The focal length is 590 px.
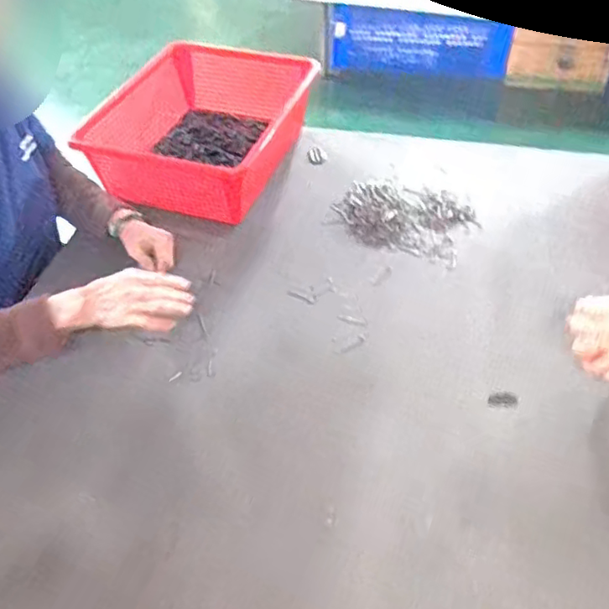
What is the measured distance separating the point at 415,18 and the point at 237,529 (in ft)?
7.428

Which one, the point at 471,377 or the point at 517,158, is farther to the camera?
the point at 517,158

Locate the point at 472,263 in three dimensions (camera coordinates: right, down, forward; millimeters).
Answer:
(251, -61, 877)

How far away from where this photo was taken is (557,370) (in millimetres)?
742

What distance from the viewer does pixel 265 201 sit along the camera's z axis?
3.318 feet

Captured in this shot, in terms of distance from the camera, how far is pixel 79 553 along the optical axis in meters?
0.613

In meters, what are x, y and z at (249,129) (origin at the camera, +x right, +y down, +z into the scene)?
(-0.107, -0.340, 1.140)

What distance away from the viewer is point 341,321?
2.672 ft

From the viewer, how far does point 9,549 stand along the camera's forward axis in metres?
0.631

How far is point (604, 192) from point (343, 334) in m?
0.565

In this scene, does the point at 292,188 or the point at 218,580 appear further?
the point at 292,188

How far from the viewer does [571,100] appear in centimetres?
241.3

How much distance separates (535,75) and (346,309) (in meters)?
2.044

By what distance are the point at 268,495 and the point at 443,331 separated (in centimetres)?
32.5

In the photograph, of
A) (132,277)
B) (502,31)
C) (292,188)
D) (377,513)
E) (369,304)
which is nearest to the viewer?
(377,513)

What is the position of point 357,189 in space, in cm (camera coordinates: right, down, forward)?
(9.1, -19.5, 100.2)

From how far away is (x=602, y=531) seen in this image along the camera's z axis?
1.996ft

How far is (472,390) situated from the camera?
0.738 m

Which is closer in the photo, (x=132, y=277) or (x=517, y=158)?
(x=132, y=277)

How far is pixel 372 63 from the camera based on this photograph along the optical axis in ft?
8.158

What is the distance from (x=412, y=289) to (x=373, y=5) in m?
1.864

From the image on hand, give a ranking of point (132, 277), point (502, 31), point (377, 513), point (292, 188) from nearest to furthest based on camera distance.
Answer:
1. point (377, 513)
2. point (132, 277)
3. point (292, 188)
4. point (502, 31)

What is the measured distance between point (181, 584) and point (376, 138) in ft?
2.772
